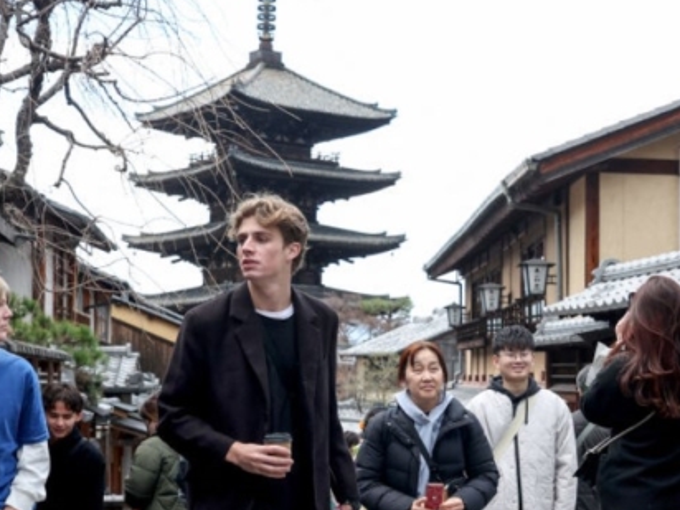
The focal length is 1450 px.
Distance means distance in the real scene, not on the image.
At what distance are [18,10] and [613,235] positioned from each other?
12.2 m

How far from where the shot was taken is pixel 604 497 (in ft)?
20.8

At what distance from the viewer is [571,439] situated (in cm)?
851

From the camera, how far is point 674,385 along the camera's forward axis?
236 inches

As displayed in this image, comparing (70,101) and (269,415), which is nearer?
(269,415)

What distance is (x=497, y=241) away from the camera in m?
30.0

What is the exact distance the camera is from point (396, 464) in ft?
22.8

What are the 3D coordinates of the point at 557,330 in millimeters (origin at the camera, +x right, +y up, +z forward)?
(3001, -1050, 19956)

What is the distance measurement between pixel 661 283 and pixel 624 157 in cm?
1562

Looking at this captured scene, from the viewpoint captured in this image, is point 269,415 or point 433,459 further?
point 433,459

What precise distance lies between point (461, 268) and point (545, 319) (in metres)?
14.3

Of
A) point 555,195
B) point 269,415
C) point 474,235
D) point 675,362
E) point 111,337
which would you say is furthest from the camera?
point 111,337

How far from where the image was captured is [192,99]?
9.92 metres

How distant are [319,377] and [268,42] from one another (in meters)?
47.4

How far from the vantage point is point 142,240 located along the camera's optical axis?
12.0 m

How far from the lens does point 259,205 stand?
202 inches

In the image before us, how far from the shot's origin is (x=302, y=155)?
1923 inches

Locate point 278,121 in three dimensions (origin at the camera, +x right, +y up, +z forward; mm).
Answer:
(-1953, 4266, 47004)

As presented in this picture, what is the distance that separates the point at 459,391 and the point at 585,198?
5677mm

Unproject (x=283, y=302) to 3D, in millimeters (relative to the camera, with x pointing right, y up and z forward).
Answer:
(-199, -169, 5161)

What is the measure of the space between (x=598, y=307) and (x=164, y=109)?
579 centimetres

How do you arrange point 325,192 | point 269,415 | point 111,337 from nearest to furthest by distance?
1. point 269,415
2. point 111,337
3. point 325,192
